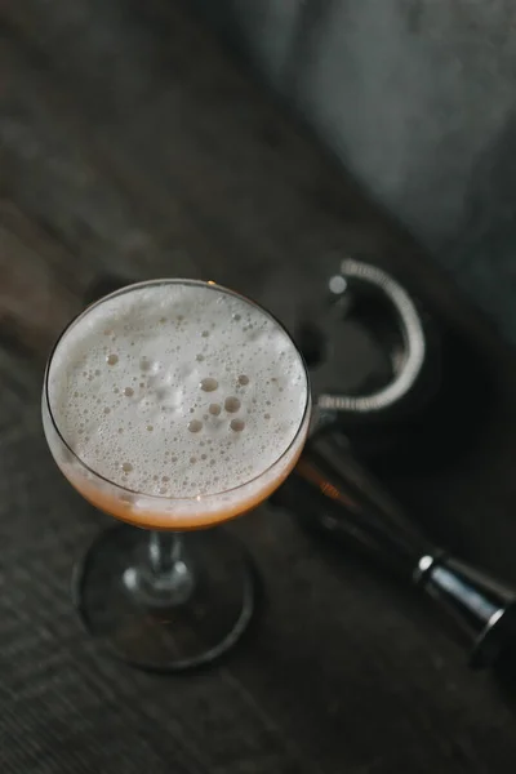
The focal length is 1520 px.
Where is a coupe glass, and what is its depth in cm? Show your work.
Location: (163, 563)
Edge pixels: (139, 284), (174, 671)
Size in pixels = sqrt((174 - 139)^2 + (671 - 284)^2) = 389 px
Actual size ≈ 15.1 cm
Depth = focal length * actual size / size in pixels = 1520 * 15.1 / 389 = 59.0 cm
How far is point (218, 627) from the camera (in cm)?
58.5
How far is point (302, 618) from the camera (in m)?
0.58
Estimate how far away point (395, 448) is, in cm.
62.3
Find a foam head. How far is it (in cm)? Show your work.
Location: (177, 390)
Edge pixels: (48, 382), (306, 397)
Size in pixels = sqrt((306 - 48)^2 + (397 - 382)^2) = 258 px
Actual size ≈ 8.7 cm
Depth = focal length * actual size / size in pixels = 1520 * 8.7 / 258 = 51.3 cm
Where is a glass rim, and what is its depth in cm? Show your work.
Location: (170, 283)
Edge pixels: (47, 370), (310, 406)
Size in pixels = sqrt((310 - 47)^2 + (406 - 370)^2) = 265 px
Actual size ≈ 9.2 cm
Depth = focal length * actual size / size in pixels = 1520 * 9.2 / 265 = 52.8 cm
